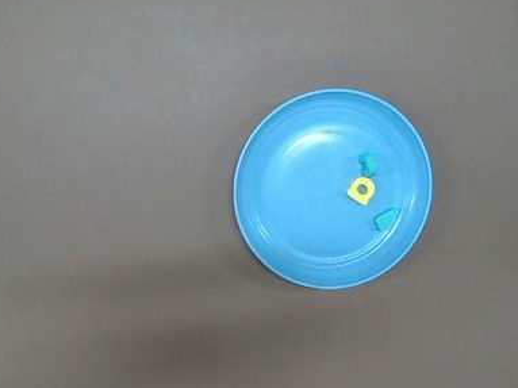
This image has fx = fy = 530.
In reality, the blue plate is 0.196 m wide.
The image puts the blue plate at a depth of 0.541 m.
